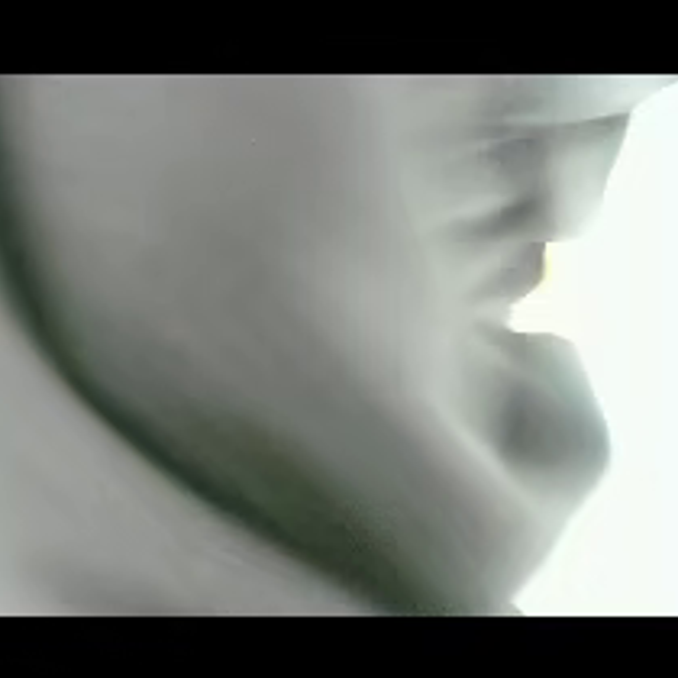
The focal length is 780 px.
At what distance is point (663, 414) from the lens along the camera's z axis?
14.93 inches

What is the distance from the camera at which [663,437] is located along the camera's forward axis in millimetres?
384

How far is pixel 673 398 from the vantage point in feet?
1.25

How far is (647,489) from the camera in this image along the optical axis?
1.272ft

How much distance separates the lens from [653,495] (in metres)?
0.39

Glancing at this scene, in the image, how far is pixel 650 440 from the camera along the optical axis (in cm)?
37.9

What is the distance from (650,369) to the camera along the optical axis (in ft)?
1.19
